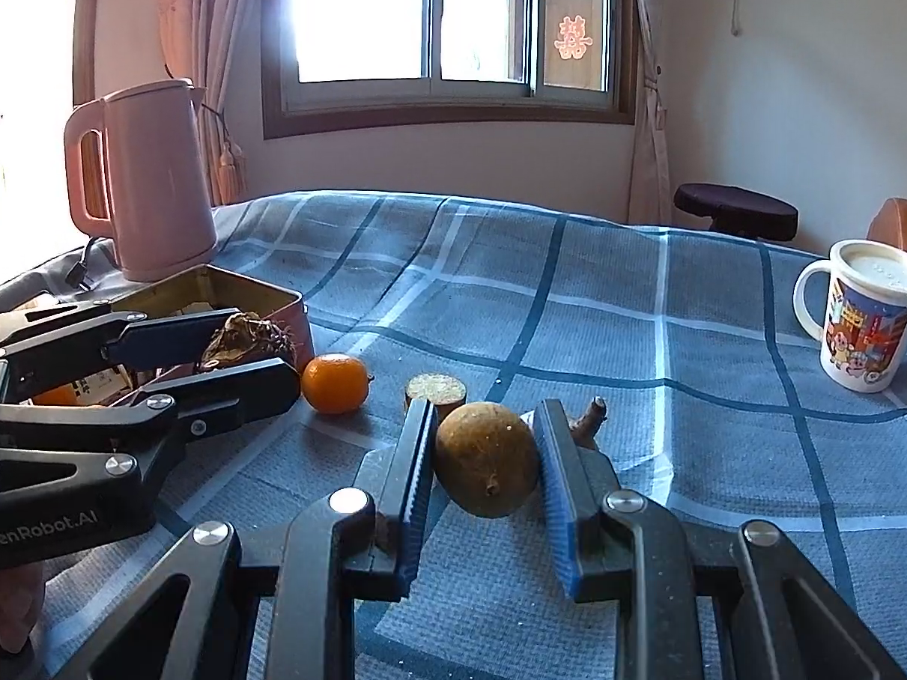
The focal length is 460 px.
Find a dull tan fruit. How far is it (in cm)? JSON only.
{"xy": [487, 460], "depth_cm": 9.8}
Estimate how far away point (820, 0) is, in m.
1.428
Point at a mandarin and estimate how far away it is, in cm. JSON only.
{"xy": [335, 383], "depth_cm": 24.7}
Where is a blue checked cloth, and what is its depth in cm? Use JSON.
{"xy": [738, 377], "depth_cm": 29.1}
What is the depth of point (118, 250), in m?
0.427
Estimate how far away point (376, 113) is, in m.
1.318
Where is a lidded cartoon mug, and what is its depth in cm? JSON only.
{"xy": [863, 314], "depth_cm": 24.2}
